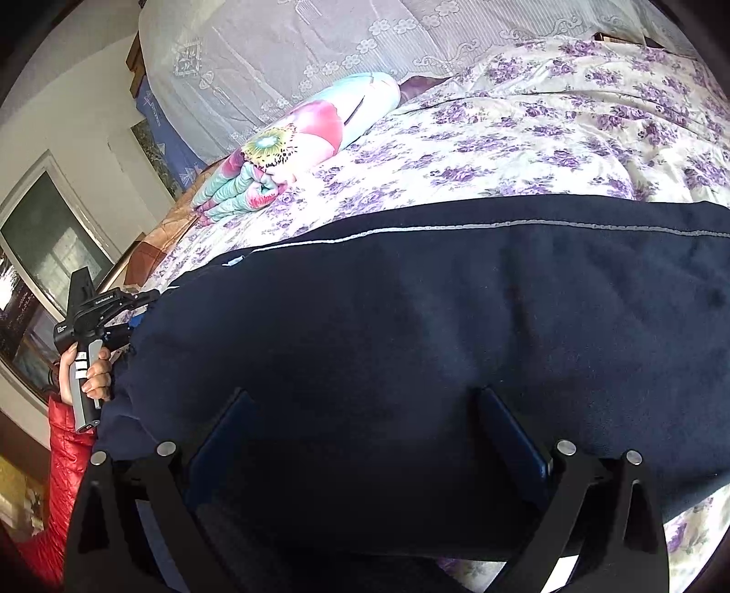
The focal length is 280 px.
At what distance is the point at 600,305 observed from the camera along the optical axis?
0.095 m

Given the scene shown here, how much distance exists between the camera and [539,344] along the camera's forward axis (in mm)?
101

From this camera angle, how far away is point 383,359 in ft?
0.430

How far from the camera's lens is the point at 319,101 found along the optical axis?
39.8 cm

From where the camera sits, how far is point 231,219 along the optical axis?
46.6cm

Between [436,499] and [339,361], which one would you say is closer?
[436,499]

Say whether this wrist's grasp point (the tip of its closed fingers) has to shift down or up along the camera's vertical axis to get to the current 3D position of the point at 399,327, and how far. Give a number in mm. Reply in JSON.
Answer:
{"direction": "up", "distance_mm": 28}

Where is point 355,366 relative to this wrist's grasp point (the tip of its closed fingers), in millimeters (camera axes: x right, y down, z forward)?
(-7, -10, 5)

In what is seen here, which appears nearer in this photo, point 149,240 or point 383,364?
point 383,364

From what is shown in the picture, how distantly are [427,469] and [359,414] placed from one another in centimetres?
3.9

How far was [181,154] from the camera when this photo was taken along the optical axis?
3.452 feet

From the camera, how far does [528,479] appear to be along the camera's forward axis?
0.063 metres

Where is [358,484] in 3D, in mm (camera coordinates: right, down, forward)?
(-3, 70, 98)

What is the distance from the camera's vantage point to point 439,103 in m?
0.406

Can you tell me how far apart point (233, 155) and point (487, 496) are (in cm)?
51.0

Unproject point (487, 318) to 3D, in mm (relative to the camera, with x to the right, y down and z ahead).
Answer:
(55, 3, 120)

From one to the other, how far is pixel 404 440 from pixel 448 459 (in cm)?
2.0

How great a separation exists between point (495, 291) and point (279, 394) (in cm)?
12.2

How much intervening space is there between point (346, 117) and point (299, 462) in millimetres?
508

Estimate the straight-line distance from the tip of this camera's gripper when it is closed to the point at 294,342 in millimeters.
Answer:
55

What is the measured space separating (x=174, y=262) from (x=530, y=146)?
0.655 meters

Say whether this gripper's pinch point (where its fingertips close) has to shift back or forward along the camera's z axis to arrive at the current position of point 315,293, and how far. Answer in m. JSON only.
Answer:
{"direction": "forward", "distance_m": 0.047}

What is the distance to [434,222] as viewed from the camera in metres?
0.176

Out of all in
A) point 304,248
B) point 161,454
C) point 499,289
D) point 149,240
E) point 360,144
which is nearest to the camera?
point 161,454

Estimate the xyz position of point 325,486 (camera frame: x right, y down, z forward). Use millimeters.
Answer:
(-17, 74, 100)

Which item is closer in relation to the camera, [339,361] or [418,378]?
[418,378]

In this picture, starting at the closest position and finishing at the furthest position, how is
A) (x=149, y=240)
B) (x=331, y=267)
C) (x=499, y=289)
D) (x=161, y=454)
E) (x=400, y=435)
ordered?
(x=161, y=454), (x=400, y=435), (x=499, y=289), (x=331, y=267), (x=149, y=240)
